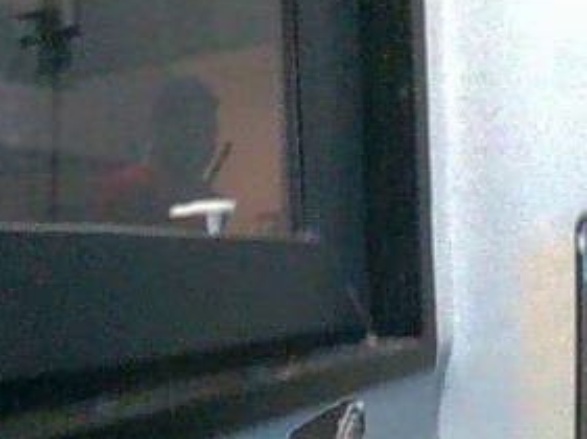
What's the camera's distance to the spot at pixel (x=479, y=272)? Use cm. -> 69.9 cm
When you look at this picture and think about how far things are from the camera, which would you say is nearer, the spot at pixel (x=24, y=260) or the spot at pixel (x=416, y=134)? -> the spot at pixel (x=24, y=260)
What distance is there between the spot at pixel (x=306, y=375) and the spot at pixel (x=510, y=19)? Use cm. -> 36.3 cm
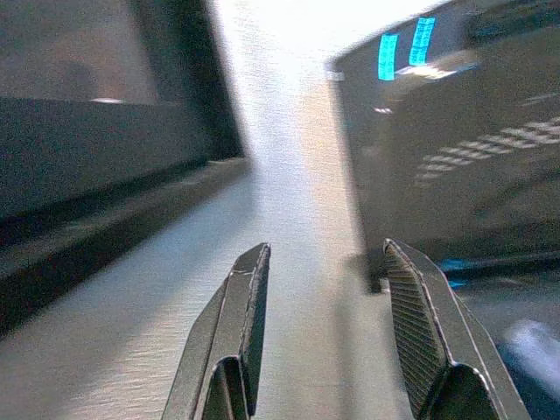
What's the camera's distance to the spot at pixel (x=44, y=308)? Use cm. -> 17.3 cm
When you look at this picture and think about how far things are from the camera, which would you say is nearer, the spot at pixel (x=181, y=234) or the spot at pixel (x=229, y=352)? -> the spot at pixel (x=229, y=352)
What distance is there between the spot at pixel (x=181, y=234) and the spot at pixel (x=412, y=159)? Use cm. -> 25.4 cm
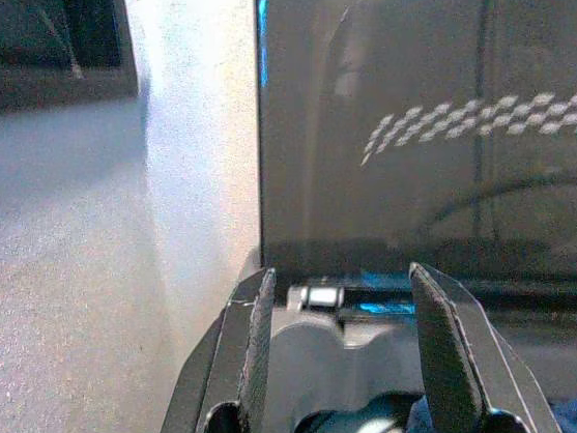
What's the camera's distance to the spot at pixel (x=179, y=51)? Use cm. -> 45.6 cm
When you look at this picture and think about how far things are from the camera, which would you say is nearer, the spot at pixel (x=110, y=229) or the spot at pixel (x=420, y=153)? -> the spot at pixel (x=420, y=153)
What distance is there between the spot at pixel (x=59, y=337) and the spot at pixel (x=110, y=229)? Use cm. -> 11.7 cm
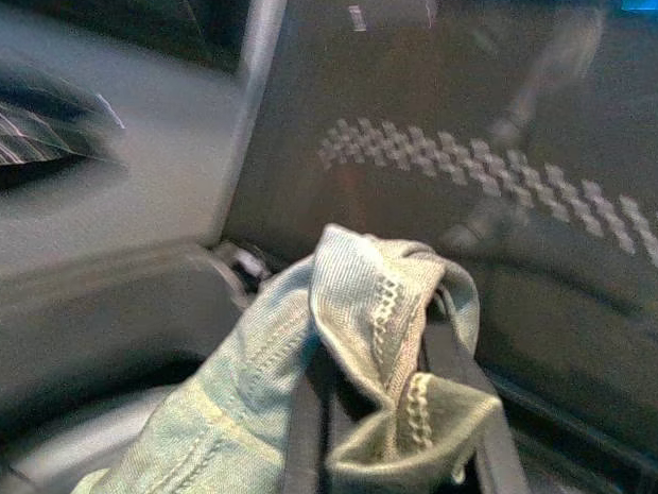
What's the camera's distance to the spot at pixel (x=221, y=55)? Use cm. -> 50.9 cm
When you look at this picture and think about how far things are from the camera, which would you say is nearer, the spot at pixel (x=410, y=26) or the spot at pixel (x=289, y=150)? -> the spot at pixel (x=410, y=26)
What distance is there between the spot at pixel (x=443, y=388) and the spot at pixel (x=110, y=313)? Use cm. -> 30.5 cm
